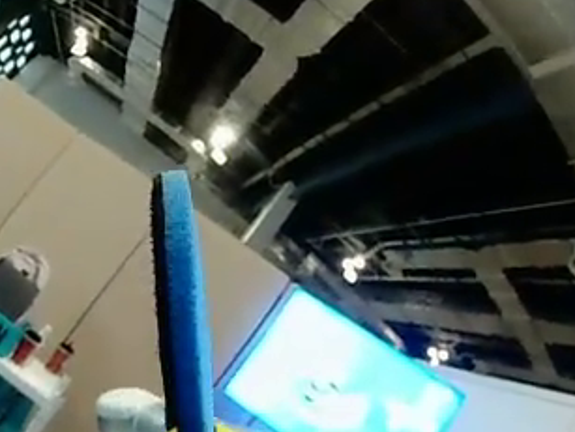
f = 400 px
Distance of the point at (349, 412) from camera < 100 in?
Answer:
yes
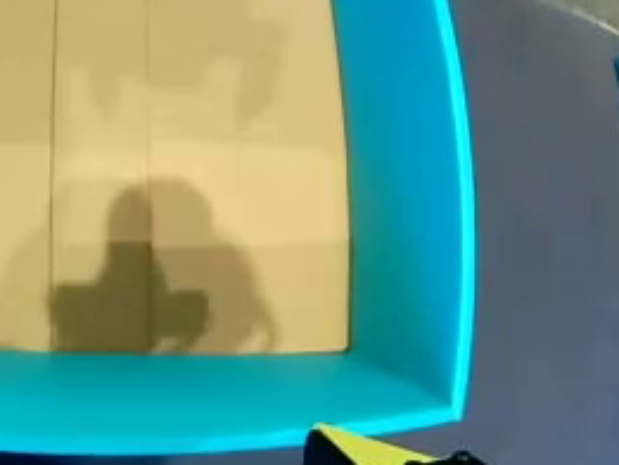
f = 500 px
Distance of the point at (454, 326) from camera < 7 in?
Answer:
no
